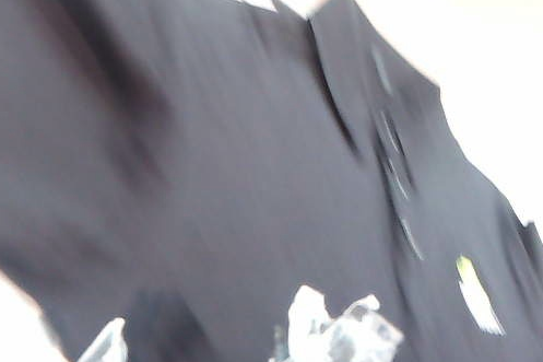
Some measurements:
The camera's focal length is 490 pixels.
(1) Gripper needs to go left or right to reach the black cloth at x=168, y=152?
A. left B. right
Solution: A
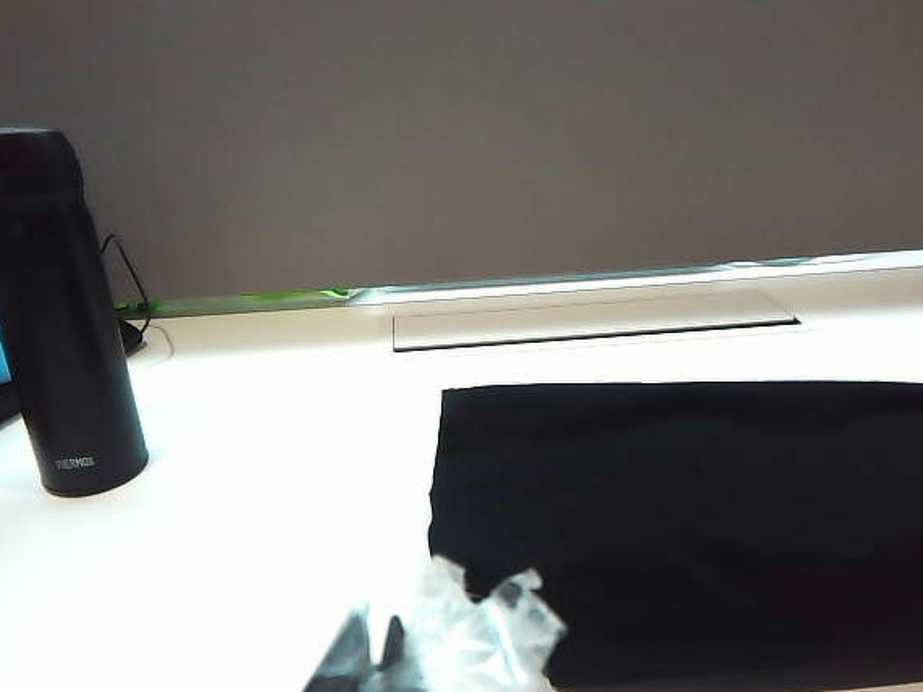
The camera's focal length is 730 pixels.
(2) Gripper needs to go left or right to reach the black cloth at x=731, y=539?
A. right B. left
Solution: A
